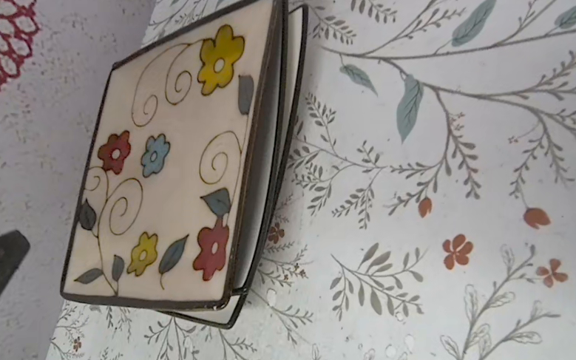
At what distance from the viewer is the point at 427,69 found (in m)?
0.312

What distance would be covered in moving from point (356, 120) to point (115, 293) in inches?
8.39

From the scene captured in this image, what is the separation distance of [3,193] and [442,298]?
1.570ft

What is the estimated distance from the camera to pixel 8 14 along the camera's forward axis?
536 mm

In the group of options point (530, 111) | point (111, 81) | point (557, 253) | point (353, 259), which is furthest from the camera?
point (111, 81)

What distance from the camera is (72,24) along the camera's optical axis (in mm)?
585

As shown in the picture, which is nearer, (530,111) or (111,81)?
(530,111)

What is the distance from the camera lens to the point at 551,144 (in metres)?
0.250

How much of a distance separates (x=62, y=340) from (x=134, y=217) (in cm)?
17.8

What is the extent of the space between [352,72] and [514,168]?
0.133m

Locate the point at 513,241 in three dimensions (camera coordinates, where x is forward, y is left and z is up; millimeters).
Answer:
(243, -109, -29)

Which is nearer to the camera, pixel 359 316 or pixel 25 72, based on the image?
pixel 359 316

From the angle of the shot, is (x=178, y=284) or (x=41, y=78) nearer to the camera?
(x=178, y=284)

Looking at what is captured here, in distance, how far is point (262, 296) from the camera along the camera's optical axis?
1.091 feet

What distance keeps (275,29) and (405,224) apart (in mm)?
156

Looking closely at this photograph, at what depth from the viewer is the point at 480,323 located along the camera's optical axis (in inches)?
9.34

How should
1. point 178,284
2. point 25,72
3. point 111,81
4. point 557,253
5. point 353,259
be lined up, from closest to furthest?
point 557,253 < point 353,259 < point 178,284 < point 111,81 < point 25,72

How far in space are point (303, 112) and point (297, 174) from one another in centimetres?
4.4

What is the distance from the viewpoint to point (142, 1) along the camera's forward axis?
652 millimetres

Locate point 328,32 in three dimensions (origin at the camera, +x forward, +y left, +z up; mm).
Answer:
(378, -28, 95)

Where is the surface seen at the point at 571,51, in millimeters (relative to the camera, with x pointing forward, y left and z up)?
(261, -138, 56)

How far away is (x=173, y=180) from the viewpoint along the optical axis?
1.254ft

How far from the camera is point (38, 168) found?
557 mm
